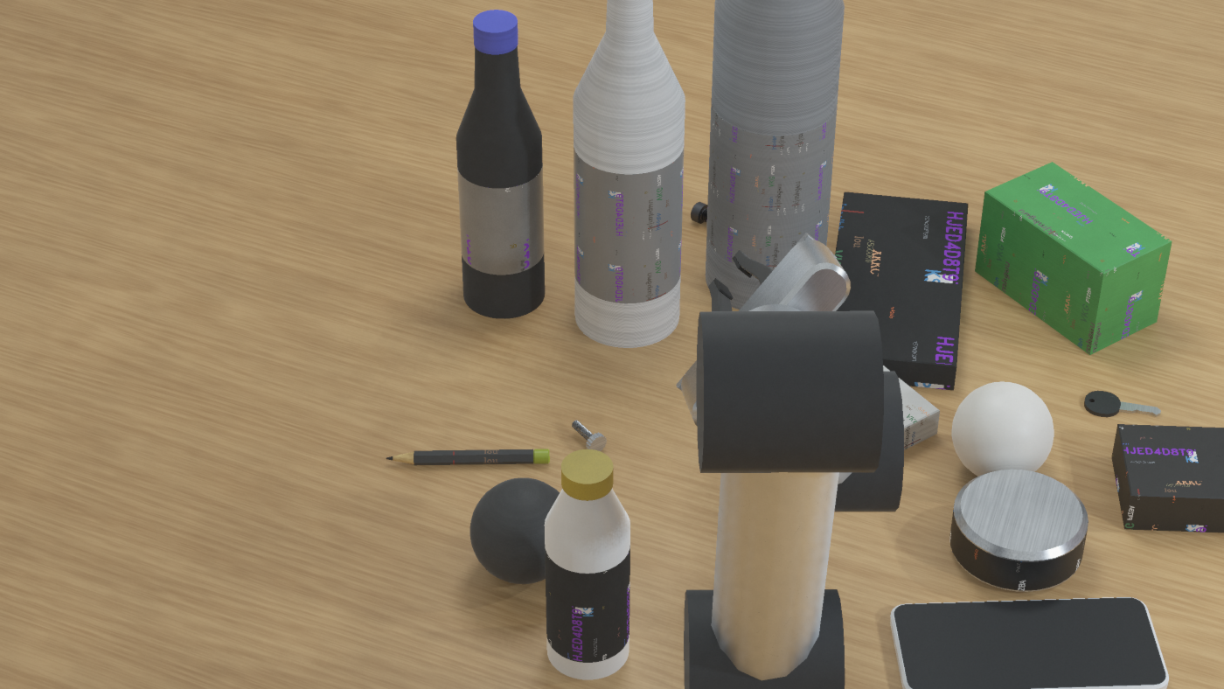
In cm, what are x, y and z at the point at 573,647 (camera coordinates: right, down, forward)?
(-2.3, 18.2, 139.7)

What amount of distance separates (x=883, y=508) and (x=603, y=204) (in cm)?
42.9

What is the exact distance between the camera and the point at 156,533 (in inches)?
59.53

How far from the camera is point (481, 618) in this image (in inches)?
57.20

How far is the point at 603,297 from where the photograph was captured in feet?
5.38

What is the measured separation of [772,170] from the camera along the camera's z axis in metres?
1.62

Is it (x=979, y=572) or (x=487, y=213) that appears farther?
(x=487, y=213)

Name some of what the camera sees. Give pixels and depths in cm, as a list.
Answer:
- box [907, 279]: 169.0 cm
- key [1114, 405]: 161.1 cm

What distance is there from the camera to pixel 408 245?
69.27 inches

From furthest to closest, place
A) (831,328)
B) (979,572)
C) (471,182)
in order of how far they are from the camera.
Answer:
(471,182) → (979,572) → (831,328)

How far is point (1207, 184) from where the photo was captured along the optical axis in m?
1.83

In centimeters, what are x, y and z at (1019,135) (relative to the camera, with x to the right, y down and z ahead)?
(32.9, -16.8, 187.8)

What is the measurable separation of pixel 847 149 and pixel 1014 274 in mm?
222

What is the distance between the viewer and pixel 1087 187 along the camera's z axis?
169.2cm

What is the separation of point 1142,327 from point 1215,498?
8.44 inches

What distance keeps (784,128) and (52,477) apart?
0.55 m

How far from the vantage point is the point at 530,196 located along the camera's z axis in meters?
1.63

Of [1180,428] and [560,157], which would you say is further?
[560,157]
